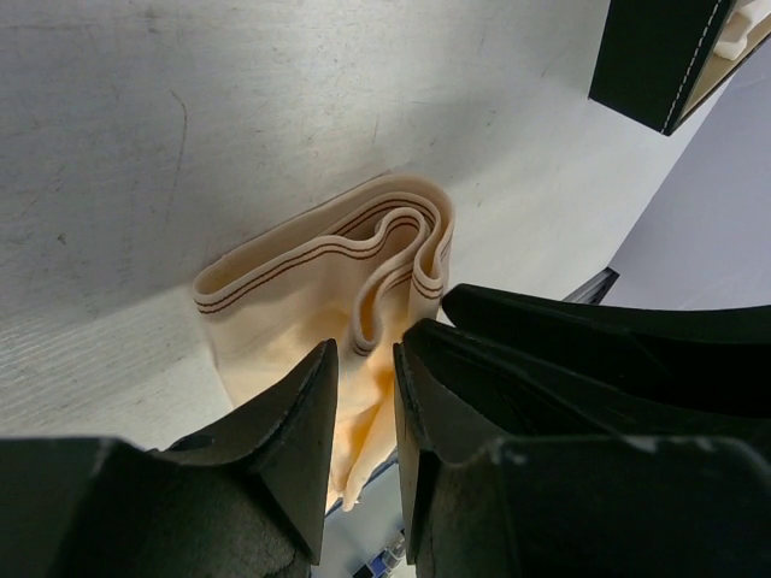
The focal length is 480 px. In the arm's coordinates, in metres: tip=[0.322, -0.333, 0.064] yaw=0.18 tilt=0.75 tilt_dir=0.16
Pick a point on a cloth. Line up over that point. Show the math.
Cloth: at (352, 271)
Spot straight below the gripper: (358, 340)
Gap right in the image ≈ 0.015 m
Gap up in the image ≈ 0.004 m
Image right, in the arm's axes = (cos(yaw), sin(yaw)) = (cos(0.18), sin(0.18)) = (0.984, 0.179)
Image up, in the arm's axes = (-sin(yaw), cos(yaw)) = (-0.179, 0.984)
Move = gap right × image right + gap up × image up = 0.015 × (0.984, 0.179) + 0.004 × (-0.179, 0.984) = (0.014, 0.007) m
Target = tip + move = (0.322, -0.333) + (0.014, 0.007) = (0.336, -0.326) m
Distance to move = √(0.014² + 0.007²) = 0.016 m
Lined up before moving (within 0.02 m)? 0.016 < 0.02, so yes
